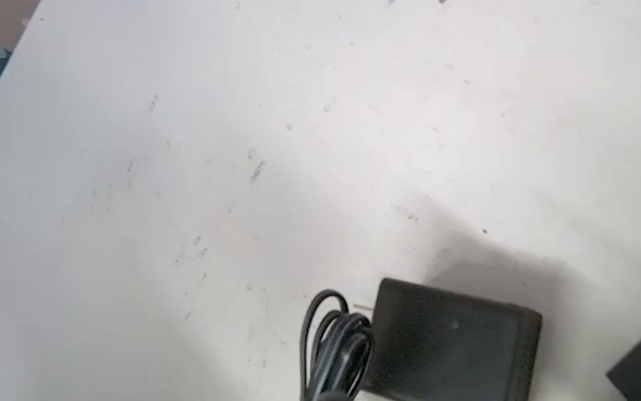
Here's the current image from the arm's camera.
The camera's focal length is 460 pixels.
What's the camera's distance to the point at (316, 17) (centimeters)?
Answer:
Around 23.9 cm.
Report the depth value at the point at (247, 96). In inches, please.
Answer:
Around 10.0 in.
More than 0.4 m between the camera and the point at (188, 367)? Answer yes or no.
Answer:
No.
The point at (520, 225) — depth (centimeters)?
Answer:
Around 14.6 cm.
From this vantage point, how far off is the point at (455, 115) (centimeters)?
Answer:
Around 17.5 cm.
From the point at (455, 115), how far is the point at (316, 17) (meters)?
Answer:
Around 0.095 m.
